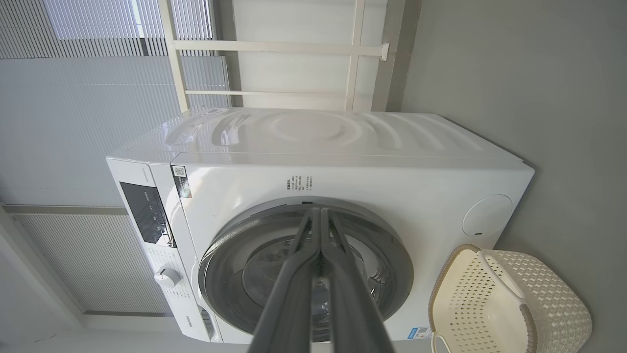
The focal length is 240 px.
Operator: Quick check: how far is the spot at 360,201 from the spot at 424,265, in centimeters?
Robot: Approximately 23.6 centimeters.
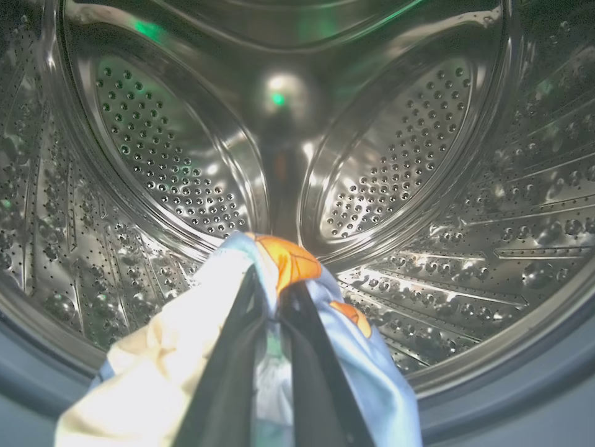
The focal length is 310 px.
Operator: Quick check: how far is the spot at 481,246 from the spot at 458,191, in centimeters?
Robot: Approximately 7.4 centimeters.
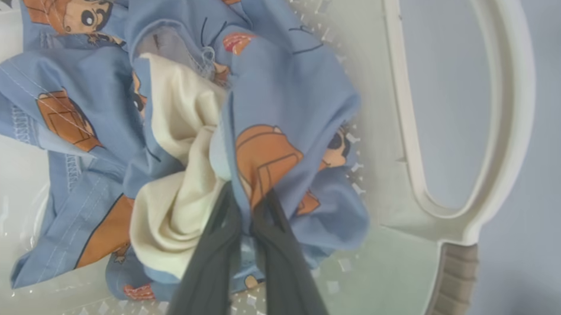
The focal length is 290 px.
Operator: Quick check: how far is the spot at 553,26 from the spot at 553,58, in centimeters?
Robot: Approximately 4.6 centimeters.
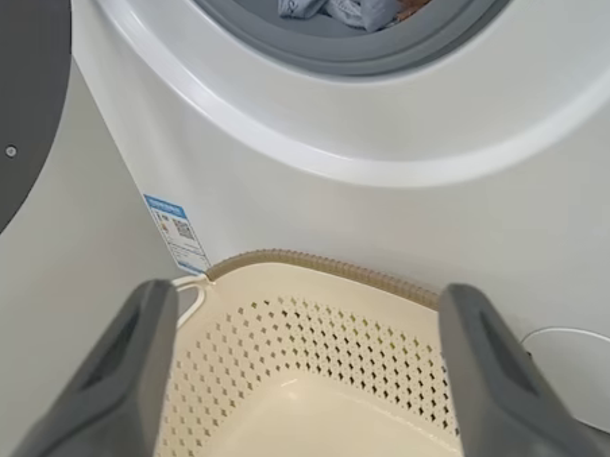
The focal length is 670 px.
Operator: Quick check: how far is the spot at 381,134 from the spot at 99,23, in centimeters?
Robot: Approximately 26.5 centimeters.
